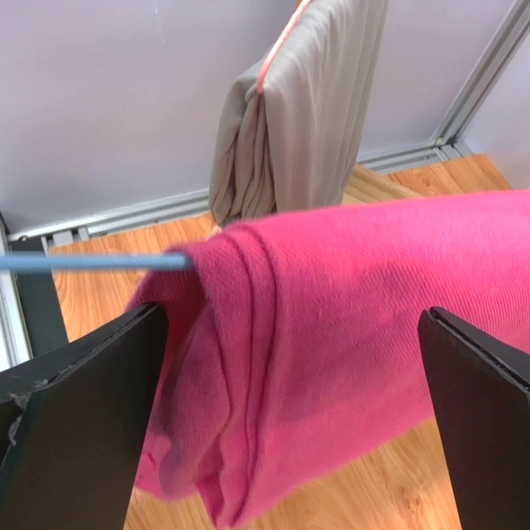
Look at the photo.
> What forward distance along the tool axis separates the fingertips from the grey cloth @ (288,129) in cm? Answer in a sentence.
Depth-wise, along the approach, the grey cloth @ (288,129) lies in front of the fingers by 21.9cm.
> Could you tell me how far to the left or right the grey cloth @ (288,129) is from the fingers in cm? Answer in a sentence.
To be in line with the grey cloth @ (288,129), the fingertips should slide 0.4cm left.
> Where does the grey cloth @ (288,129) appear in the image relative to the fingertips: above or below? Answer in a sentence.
The grey cloth @ (288,129) appears above the fingertips in the image.
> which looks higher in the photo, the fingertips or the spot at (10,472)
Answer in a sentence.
The fingertips are higher in the photo.
